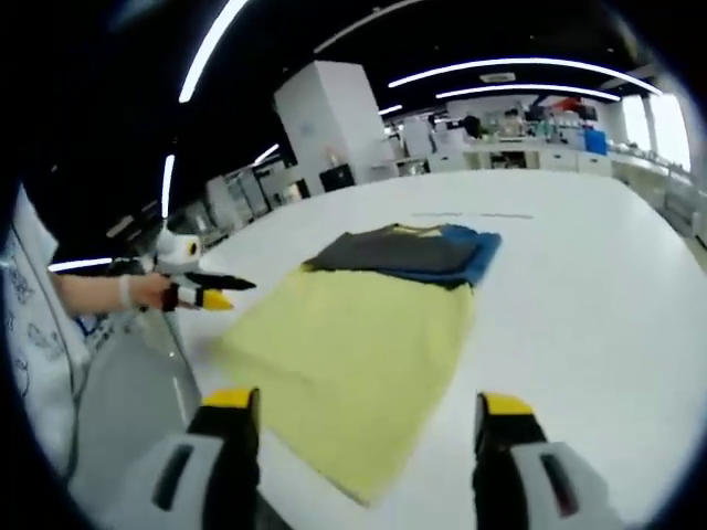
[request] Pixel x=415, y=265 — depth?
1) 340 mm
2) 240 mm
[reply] 1
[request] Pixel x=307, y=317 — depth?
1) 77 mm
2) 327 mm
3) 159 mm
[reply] 2
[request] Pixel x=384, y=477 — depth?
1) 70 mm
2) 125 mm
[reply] 2
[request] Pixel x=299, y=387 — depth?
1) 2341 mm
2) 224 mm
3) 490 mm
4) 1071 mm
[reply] 2
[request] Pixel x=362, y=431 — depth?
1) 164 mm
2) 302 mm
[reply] 1
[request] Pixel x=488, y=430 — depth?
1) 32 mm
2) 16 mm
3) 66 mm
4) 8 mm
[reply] 3
